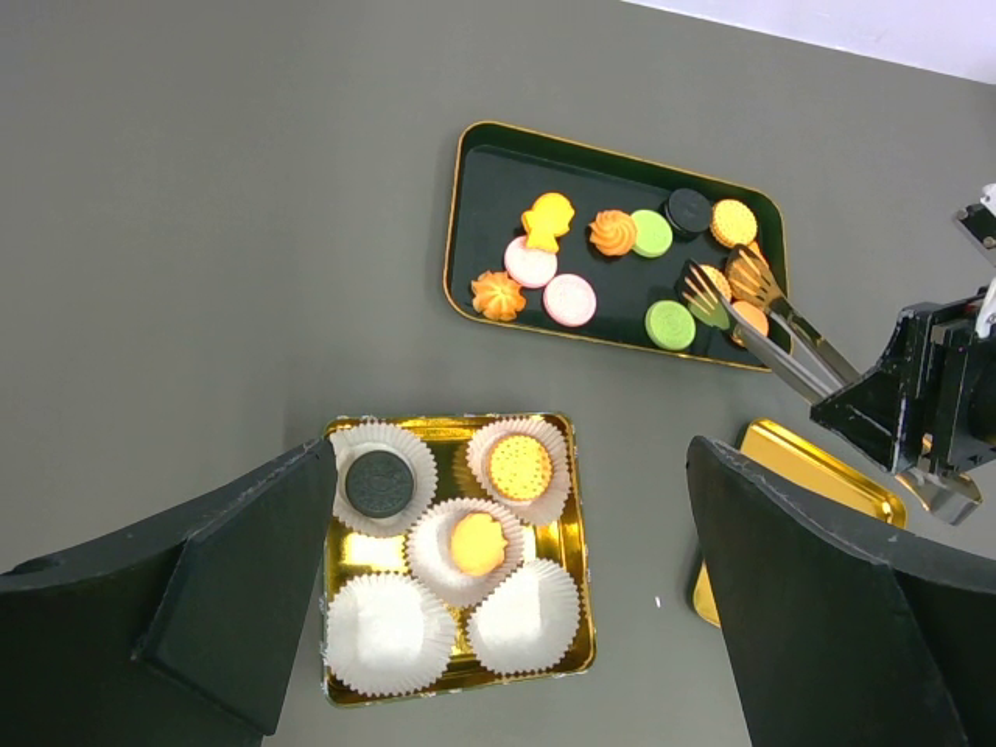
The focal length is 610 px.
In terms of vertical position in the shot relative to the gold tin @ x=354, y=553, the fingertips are further up.
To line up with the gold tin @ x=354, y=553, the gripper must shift left.
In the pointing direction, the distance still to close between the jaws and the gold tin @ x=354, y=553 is 8.4 centimetres.
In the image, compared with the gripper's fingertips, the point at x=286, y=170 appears higher.
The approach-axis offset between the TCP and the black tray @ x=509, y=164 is 40.1 centimetres.
